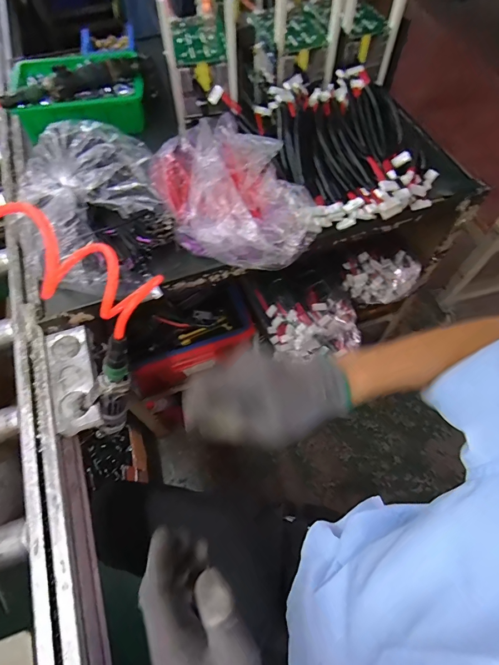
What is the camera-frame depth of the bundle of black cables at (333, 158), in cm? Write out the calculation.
Edge pixels: (298, 73), (387, 219)
True size across the view ~ 29.4 cm
Apparent size = sqrt((387 - 298)**2 + (219 - 73)**2) = 171 px
Focal length ~ 360 px
Distance from the camera = focal length * true size / apparent size = 360 * 29.4 / 171 = 61.9 cm
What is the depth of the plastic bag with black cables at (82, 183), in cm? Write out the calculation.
Edge pixels: (97, 121), (97, 298)
True size across the view ~ 27.2 cm
Apparent size = 298 - 121 = 177 px
Distance from the camera = focal length * true size / apparent size = 360 * 27.2 / 177 = 55.3 cm
